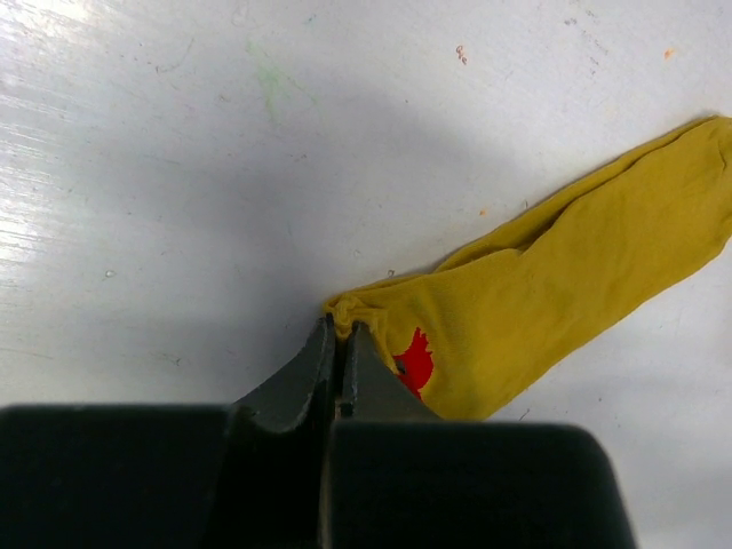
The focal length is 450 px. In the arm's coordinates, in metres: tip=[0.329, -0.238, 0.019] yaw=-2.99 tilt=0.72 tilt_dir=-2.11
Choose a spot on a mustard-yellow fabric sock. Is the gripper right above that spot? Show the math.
Mustard-yellow fabric sock: at (471, 331)
Spot straight below the gripper: (334, 320)
Error right in the image: about 0.053 m
Error up in the image: about -0.011 m
Image right, in the arm's axes = (cos(yaw), sin(yaw)) = (cos(-2.99), sin(-2.99)) = (-0.989, -0.151)
Image up, in the arm's axes = (-sin(yaw), cos(yaw)) = (0.151, -0.989)
Move = error right * image right + error up * image up = 0.053 * (-0.989, -0.151) + (-0.011) * (0.151, -0.989) = (-0.054, 0.003) m
New position = tip + move = (0.329, -0.238) + (-0.054, 0.003) = (0.275, -0.235) m
Distance to move = sqrt((-0.054)^2 + 0.003^2) = 0.054 m
Lined up (within 0.02 m)? 0.054 >= 0.02, so no
